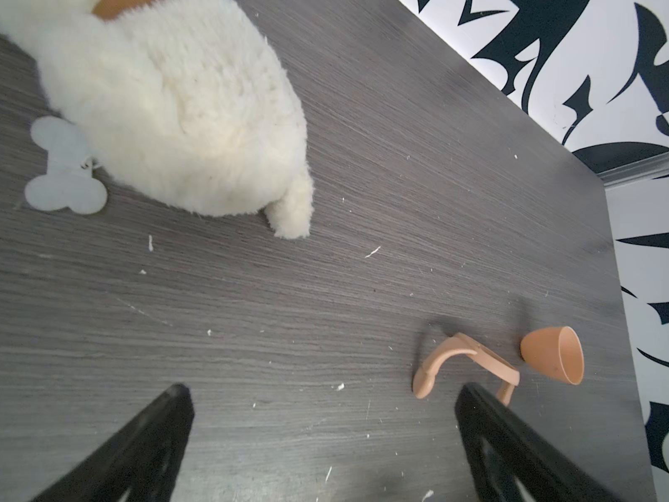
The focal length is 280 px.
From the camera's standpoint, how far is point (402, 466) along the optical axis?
0.839ft

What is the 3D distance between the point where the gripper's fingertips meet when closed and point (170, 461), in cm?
4.7

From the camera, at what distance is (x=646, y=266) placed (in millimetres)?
683

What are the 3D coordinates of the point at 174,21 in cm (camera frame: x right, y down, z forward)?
(-6.6, -8.8, 10.8)

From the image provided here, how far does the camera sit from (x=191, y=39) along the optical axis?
11.1 centimetres

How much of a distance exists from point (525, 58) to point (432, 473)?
0.574 meters

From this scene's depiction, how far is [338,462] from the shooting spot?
22.4cm

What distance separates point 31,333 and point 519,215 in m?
0.554

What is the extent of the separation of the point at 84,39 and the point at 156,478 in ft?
0.445

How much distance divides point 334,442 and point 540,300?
37.8 centimetres

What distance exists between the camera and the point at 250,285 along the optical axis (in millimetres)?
208

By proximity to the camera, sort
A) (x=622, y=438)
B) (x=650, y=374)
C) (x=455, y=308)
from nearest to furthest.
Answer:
(x=455, y=308), (x=622, y=438), (x=650, y=374)

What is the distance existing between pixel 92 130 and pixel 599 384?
2.310 ft

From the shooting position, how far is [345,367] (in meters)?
0.240

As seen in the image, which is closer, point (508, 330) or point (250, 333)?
point (250, 333)

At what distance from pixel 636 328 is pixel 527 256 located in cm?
48.2

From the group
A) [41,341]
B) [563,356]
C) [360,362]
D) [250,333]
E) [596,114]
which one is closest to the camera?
[41,341]

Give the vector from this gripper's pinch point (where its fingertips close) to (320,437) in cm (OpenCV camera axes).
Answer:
(-0.6, 8.6, 12.2)

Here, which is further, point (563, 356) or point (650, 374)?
point (650, 374)

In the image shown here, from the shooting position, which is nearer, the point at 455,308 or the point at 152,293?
the point at 152,293

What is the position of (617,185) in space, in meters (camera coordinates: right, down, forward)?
(0.724, -0.157, 0.751)

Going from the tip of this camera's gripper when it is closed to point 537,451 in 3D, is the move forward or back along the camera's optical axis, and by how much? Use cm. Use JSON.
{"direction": "back", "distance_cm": 3.3}

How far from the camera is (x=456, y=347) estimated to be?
10.54 inches

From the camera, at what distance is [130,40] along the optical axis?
9.8cm

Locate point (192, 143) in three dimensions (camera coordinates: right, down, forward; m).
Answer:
(-0.058, -0.041, 0.110)

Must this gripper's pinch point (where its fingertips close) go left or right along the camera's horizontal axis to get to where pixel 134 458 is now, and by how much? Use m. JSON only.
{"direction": "left", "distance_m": 0.050}

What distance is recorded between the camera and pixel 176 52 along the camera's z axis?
10.6cm
